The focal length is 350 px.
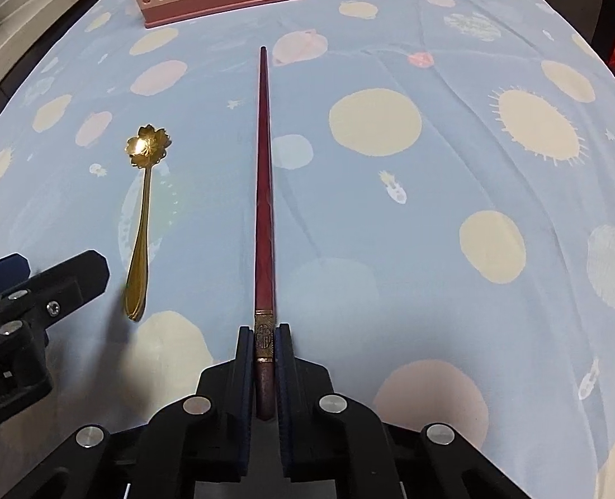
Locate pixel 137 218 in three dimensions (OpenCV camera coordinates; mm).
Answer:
(-88, -17, 165)

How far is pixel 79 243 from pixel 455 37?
296mm

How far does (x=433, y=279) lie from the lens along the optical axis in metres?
0.13

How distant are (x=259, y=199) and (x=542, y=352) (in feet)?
0.47

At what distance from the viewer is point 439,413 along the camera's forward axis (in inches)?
4.30

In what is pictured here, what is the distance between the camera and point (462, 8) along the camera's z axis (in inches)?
9.44

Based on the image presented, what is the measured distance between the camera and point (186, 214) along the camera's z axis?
16.2 centimetres

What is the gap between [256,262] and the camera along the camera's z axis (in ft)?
0.47

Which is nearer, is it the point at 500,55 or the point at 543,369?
the point at 543,369

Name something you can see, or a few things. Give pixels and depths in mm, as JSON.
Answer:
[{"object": "dark red chopstick", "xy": [263, 190], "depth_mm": 159}]

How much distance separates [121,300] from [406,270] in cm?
12.8

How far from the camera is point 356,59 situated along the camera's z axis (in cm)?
20.6

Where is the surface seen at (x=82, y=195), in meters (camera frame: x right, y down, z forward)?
(-0.138, -0.034, 0.180)

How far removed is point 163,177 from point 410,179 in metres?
0.13

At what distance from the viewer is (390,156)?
0.541 feet

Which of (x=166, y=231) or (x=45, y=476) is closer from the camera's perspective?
(x=45, y=476)

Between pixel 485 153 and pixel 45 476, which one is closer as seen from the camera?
pixel 45 476

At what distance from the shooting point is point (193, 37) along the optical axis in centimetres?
25.3
